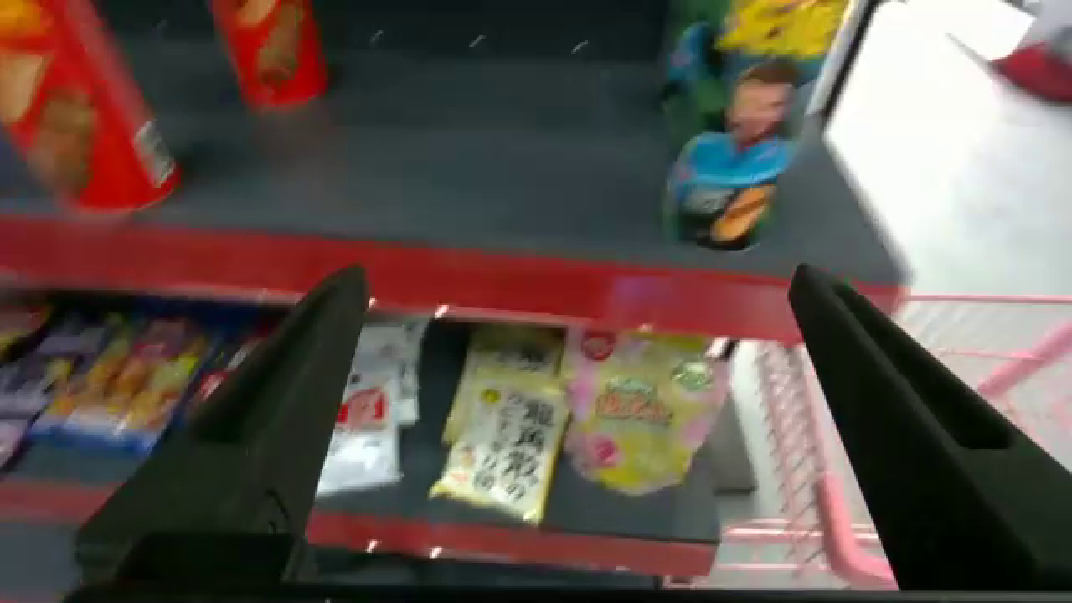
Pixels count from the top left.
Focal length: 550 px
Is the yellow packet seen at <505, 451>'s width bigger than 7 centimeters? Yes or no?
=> Yes.
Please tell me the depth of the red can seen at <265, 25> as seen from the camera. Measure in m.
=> 0.405 meters.
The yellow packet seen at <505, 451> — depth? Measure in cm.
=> 69.4 centimeters.
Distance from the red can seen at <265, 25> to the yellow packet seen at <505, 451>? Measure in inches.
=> 20.3 inches.
